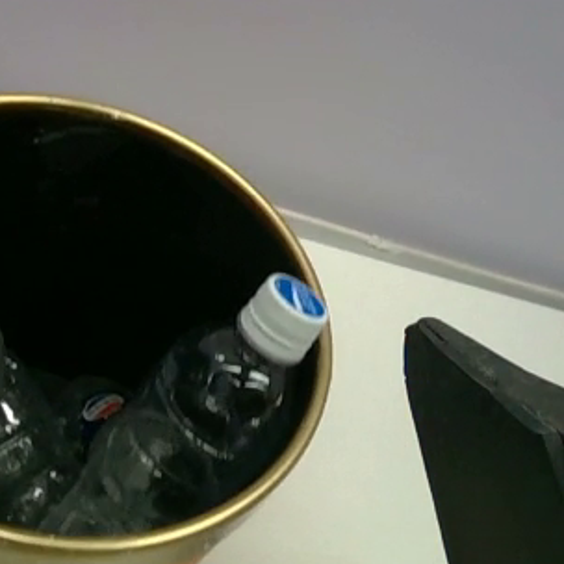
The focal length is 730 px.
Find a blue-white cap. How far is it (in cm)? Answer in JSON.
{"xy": [284, 318], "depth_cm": 28.4}
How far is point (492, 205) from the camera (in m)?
0.79
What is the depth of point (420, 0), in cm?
61.4
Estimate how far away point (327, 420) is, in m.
0.62
